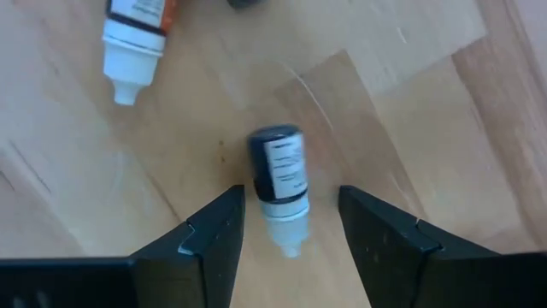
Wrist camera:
The white cap located at (288,228) — depth? Report lengths in centimeters. A rough figure will do.
about 10 centimeters
